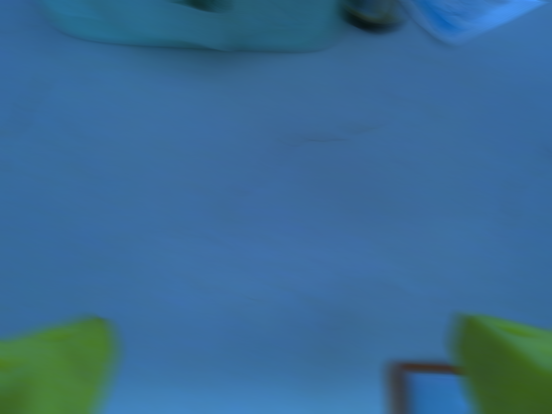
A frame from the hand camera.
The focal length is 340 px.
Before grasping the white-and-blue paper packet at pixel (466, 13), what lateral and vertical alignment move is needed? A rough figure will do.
right: 15 centimetres, then up: 9 centimetres
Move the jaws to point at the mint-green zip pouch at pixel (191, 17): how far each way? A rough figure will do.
left: 6 centimetres, then up: 9 centimetres
